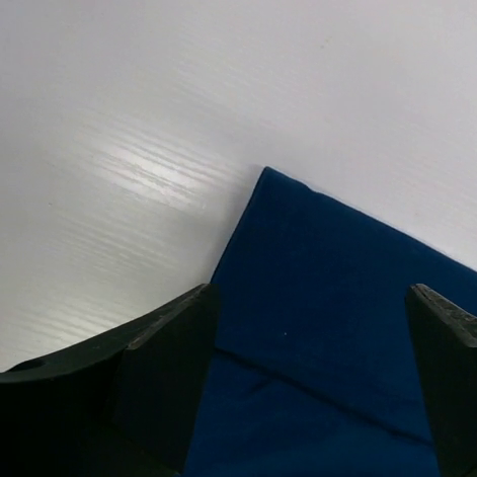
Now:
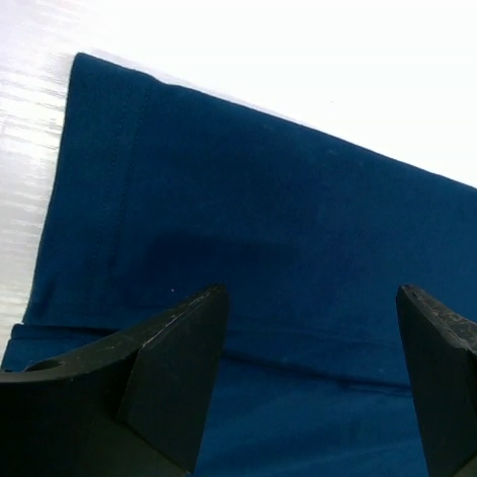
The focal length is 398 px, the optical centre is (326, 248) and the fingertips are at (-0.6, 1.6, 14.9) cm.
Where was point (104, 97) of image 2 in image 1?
[274, 196]
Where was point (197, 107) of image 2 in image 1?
[332, 210]
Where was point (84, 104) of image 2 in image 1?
[261, 199]
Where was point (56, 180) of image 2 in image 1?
[227, 245]
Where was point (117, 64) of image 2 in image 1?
[288, 176]
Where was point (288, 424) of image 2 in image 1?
[346, 459]
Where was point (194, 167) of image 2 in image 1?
[320, 249]
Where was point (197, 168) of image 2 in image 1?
[322, 250]
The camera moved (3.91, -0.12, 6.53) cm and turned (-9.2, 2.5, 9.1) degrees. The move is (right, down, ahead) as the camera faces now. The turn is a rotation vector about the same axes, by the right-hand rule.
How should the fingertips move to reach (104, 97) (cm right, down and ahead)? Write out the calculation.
In image 1: (274, 196)
Lens distortion: small
Corrected for the turn = (274, 196) rotated by (9.2, -2.5, -9.1) degrees = (241, 139)
Shift in x = 241 - 104 = 137 px
Pixels from centre = 241 - 326 = -85 px
Depth = (focal length * move right - pixels from centre * move ahead) / shift = (398 * 3.91 - (-85) * 6.53) / 137 = (1556.18 - (-555.05)) / 137 = 2111.23 / 137 = 15.4 cm
Right of the camera ~ -8.7 cm
Down from the camera ~ -6.0 cm
Offset = (right, down, depth) - fingertips = (-8.7, -6.0, 15.4) - (-0.6, 1.6, 14.9) = (-8.1, -7.6, 0.5) cm
Is that point where the fingertips would close? no
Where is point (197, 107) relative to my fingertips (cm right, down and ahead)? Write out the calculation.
In image 1: (332, 210)
Lens distortion: small
Corrected for the turn = (332, 210) rotated by (9.2, -2.5, -9.1) degrees = (303, 145)
Shift in x = 303 - 197 = 106 px
Pixels from centre = 303 - 326 = -23 px
Depth = (focal length * move right - pixels from centre * move ahead) / shift = (398 * 3.91 - (-23) * 6.53) / 106 = (1556.18 - (-150.19)) / 106 = 1706.37 / 106 = 16.1 cm
Right of the camera = (x - centre x) * depth / focal length = (197 - 326) * 16.1 / 398 = -5.2 cm
Down from the camera = (y - centre y) * depth / focal length = (107 - 248) * 16.1 / 398 = -5.7 cm
Offset = (right, down, depth) - fingertips = (-5.2, -5.7, 16.1) - (-0.6, 1.6, 14.9) = (-4.6, -7.3, 1.2) cm
Is that point where the fingertips would close? no
